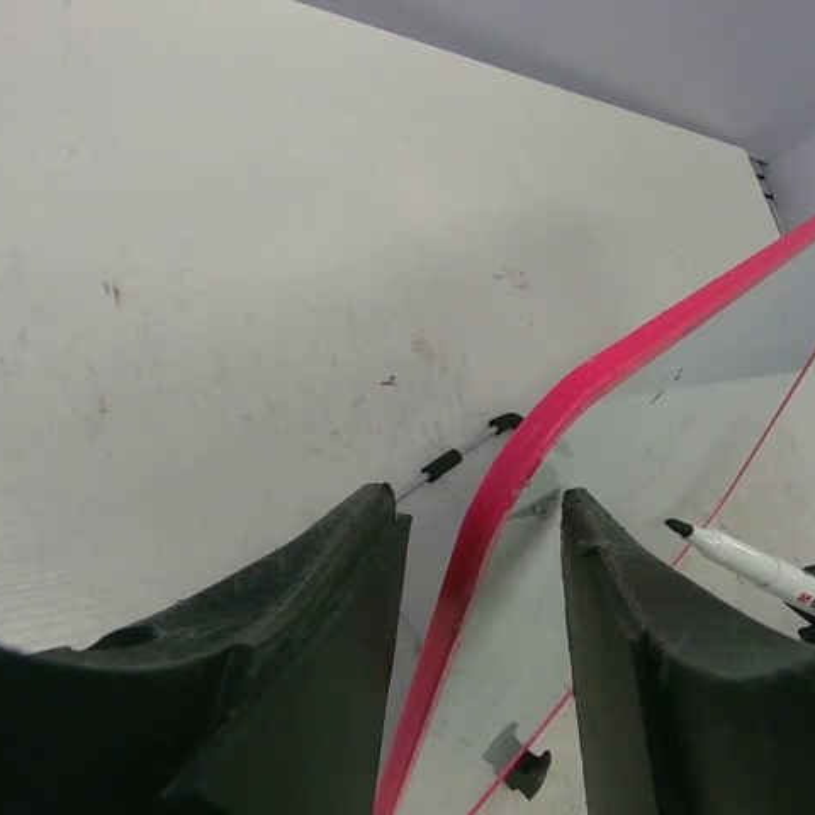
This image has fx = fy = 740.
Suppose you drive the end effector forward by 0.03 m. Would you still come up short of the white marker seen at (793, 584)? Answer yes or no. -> no
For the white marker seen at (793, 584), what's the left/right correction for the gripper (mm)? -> 87 mm to the right, approximately.
